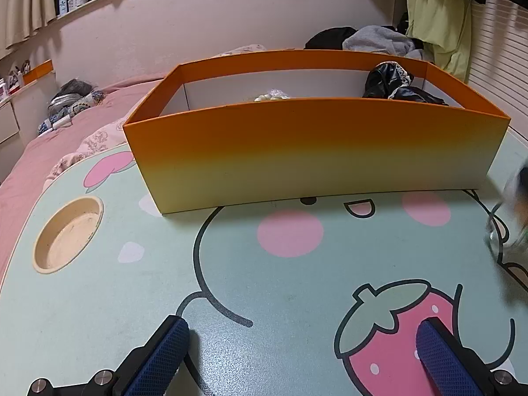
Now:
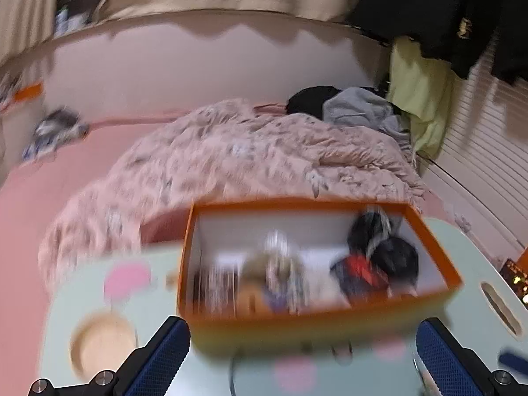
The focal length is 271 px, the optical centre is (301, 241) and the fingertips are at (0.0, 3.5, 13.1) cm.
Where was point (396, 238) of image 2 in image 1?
[419, 89]
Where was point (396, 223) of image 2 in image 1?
[420, 84]
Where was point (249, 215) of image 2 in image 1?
[241, 74]
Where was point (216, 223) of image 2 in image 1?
[203, 84]
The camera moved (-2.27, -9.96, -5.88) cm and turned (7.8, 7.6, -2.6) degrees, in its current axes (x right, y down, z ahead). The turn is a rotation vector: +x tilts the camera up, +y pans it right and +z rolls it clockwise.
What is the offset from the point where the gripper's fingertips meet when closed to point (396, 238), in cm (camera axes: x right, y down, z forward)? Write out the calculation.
In image 1: (419, 89)
Lens distortion: too large to triangulate
Depth ≈ 29.0 cm
Right of the camera ≈ 10.6 cm
Down from the camera ≈ -0.4 cm
From the fingertips = (right, down, depth) - fingertips = (10.6, -0.4, 29.0) - (0.0, 3.5, 13.1) = (10.6, -3.9, 15.9) cm
Would closing now pinch that exact spot? no
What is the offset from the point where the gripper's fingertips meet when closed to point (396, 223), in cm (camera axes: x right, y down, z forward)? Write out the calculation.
In image 1: (420, 84)
Lens distortion: too large to triangulate
Depth ≈ 32.8 cm
Right of the camera ≈ 12.1 cm
Down from the camera ≈ -2.3 cm
From the fingertips = (right, down, depth) - fingertips = (12.1, -2.3, 32.8) - (0.0, 3.5, 13.1) = (12.1, -5.8, 19.7) cm
Would closing now pinch that exact spot? no
